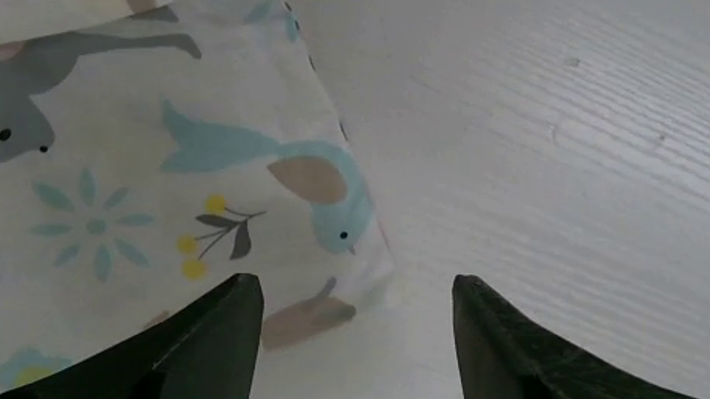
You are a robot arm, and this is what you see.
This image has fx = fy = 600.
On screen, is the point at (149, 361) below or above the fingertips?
The point at (149, 361) appears below the fingertips in the picture.
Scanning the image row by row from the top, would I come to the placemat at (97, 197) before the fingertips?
Yes.
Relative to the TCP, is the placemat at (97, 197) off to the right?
no
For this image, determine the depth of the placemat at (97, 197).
I'd estimate 20.7 cm.
